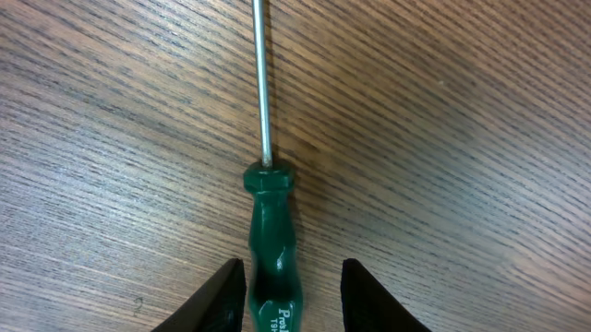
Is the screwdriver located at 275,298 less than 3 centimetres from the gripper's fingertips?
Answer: Yes.
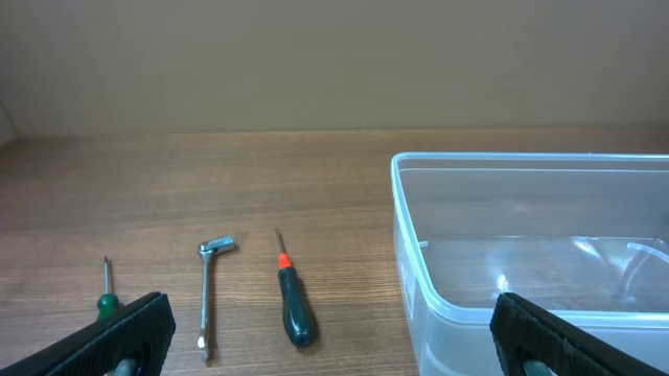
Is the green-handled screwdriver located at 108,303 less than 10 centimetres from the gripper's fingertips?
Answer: No.
